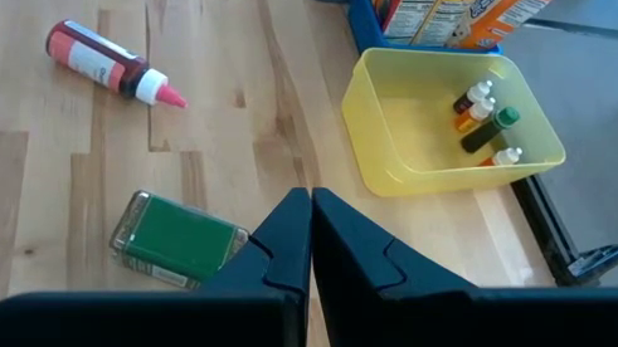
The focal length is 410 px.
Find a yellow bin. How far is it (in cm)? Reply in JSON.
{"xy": [409, 83], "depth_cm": 42.2}
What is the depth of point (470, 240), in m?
0.374
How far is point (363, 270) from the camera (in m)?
0.064
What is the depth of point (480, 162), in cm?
42.6
